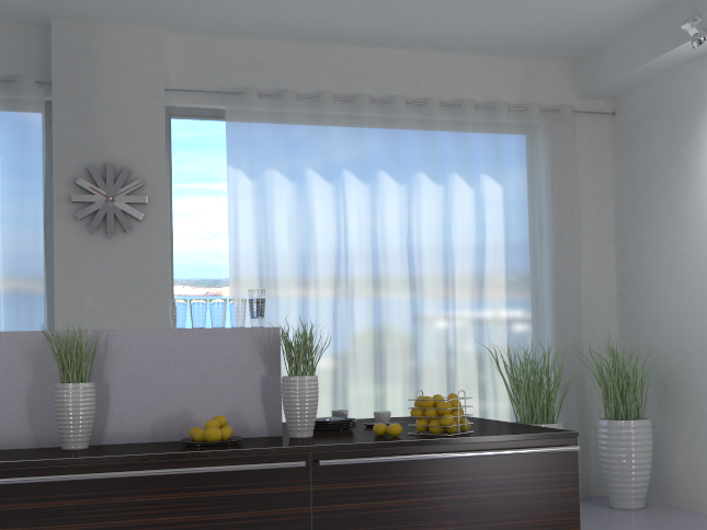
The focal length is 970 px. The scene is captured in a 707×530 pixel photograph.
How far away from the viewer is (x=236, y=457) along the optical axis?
342cm

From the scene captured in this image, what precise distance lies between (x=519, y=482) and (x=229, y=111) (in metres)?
4.17

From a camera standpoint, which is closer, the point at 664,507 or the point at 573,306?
the point at 664,507

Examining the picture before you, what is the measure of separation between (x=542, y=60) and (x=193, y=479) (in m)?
5.51

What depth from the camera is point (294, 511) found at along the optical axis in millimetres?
3455

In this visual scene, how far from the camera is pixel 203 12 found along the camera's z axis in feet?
21.7

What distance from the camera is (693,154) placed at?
6.93 m

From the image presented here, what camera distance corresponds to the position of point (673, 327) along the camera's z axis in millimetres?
7123

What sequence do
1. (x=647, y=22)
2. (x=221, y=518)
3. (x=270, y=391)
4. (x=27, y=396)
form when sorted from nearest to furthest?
(x=221, y=518), (x=27, y=396), (x=270, y=391), (x=647, y=22)

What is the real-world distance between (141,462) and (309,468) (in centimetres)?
60

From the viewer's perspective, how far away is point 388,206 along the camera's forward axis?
7326 millimetres

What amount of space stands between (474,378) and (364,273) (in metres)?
1.16

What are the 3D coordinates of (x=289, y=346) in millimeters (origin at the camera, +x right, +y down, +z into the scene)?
(-254, 326, 3869)

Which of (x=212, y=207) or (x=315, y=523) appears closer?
(x=315, y=523)

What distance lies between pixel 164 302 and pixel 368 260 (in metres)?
1.53

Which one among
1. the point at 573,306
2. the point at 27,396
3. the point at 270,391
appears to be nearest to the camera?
the point at 27,396

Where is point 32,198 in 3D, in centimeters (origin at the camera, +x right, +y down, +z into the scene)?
(-216, -44, 657)

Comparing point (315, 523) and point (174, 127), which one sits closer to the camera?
point (315, 523)

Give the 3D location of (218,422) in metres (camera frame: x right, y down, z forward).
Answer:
(-0.51, 0.59, 3.65)

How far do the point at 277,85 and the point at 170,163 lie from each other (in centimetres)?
98

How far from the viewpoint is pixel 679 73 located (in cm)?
711

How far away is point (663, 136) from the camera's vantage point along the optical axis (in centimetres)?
728

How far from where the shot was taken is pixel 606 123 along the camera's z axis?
26.2ft
